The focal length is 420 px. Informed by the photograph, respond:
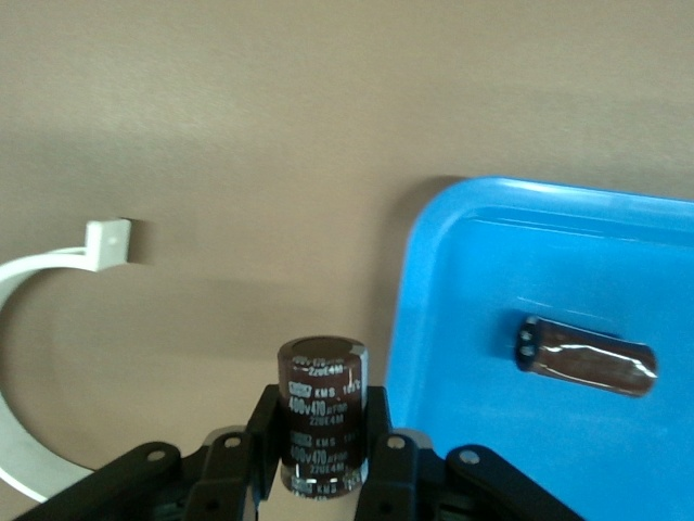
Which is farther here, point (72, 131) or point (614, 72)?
point (72, 131)

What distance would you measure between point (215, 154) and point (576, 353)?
21.1 centimetres

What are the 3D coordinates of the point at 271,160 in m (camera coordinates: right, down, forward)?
(-0.041, -0.054, 0.218)

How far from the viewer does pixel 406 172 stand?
8.49 inches

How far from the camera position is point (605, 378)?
0.21m

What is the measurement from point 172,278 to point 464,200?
0.16 m

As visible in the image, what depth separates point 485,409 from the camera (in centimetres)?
24.6

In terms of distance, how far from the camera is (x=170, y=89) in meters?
0.21

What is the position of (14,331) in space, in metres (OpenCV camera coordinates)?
(-0.202, 0.040, 0.251)

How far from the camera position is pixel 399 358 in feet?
0.69

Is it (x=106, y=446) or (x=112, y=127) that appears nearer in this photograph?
(x=112, y=127)

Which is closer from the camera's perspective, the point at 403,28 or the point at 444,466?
the point at 444,466

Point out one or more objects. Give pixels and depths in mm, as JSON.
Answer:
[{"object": "upright capacitor", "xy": [323, 417], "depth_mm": 129}]

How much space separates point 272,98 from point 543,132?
0.446ft

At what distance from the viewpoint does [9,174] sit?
227 mm

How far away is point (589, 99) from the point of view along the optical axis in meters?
0.20

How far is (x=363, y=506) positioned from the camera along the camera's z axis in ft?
0.28

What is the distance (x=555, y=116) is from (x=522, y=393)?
15.2cm
